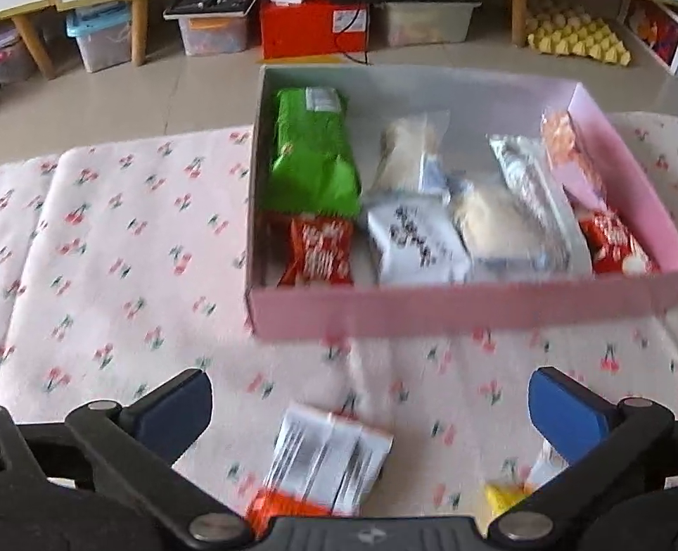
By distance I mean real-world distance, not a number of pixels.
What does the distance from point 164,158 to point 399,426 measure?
0.242 meters

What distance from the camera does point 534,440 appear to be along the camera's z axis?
0.237 metres

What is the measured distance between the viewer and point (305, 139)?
0.290 meters

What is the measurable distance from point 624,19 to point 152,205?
151.0 centimetres

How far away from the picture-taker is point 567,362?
26.5 centimetres

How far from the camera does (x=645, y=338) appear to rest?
0.272 m

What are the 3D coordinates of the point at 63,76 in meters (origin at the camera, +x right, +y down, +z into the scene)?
(-0.638, -0.445, 1.020)

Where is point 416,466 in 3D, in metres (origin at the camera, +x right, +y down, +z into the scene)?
(0.035, 0.088, 0.230)

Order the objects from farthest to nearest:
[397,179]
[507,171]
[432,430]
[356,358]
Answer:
[507,171]
[397,179]
[356,358]
[432,430]

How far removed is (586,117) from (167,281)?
320 mm

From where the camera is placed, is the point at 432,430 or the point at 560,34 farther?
the point at 560,34

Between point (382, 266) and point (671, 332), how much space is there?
0.185m

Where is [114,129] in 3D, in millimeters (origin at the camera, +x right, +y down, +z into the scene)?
(-429, -271, 902)

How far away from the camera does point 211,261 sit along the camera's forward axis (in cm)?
29.6

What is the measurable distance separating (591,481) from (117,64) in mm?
1217

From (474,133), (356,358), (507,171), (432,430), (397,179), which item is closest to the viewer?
(432,430)

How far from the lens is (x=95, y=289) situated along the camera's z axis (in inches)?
11.11

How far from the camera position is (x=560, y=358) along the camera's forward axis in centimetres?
26.6

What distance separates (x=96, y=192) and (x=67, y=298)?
0.087 meters

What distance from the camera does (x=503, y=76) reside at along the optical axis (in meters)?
0.362

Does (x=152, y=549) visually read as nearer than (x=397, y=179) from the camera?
Yes

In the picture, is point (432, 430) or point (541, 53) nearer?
point (432, 430)

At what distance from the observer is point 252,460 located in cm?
22.6
